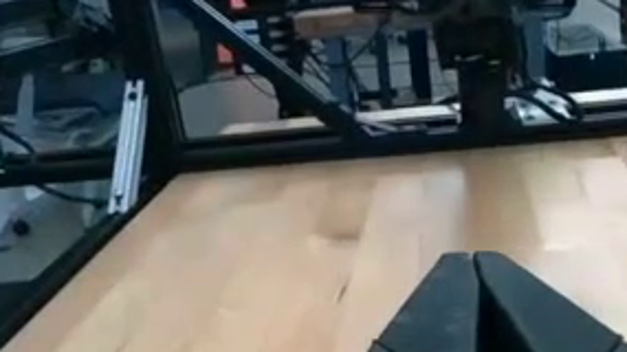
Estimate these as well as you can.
Prompt: in the picture how much farther away the surface at <522, 139> is than the surface at <256, 320>
Round it.
Response: 25 cm.

Prompt: Now determine: the surface at <353, 254> or the surface at <608, 104>, which is farther from the camera?
Response: The surface at <608, 104>.

Prompt: Tell me the distance from the viewpoint to the surface at <58, 155>. Round it.
Response: 91 cm.

Prompt: Taking the surface at <491, 225> as the reference, how far behind it is the surface at <586, 73> in depth? Round it.
Response: 205 cm.

Prompt: How far is it from the surface at <608, 104> over to the surface at <522, 139>? Round it.
Response: 13 cm.

